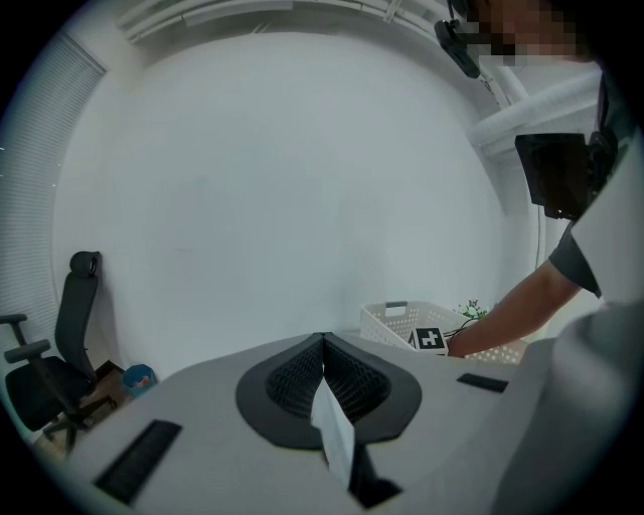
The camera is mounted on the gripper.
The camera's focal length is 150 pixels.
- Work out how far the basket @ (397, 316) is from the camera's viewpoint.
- The basket @ (397, 316) sits about 41.7 cm away.
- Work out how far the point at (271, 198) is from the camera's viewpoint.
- The point at (271, 198) sits about 54.2 cm away.
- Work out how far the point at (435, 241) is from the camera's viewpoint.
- The point at (435, 241) sits about 67.5 cm away.
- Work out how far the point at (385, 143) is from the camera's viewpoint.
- The point at (385, 143) sits about 58.2 cm away.
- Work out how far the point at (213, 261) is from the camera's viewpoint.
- The point at (213, 261) sits about 53.4 cm away.
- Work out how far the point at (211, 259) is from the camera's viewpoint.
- The point at (211, 259) sits about 53.1 cm away.
